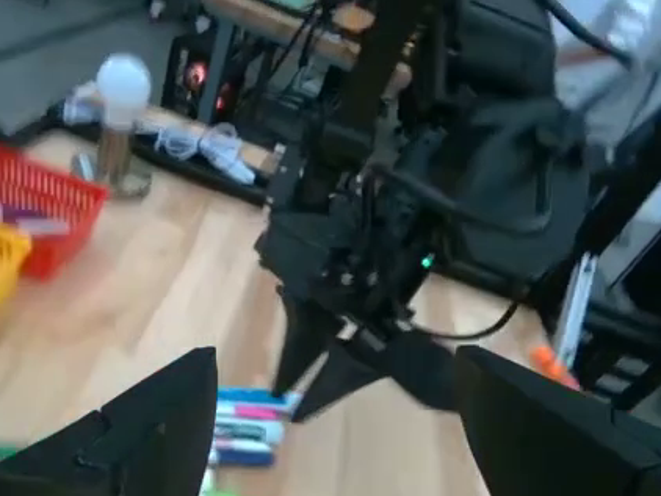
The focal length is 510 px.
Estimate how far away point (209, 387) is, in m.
0.10
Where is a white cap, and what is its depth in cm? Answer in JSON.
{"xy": [122, 75], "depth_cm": 54.5}
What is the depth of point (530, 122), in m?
0.22
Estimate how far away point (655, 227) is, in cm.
303.0
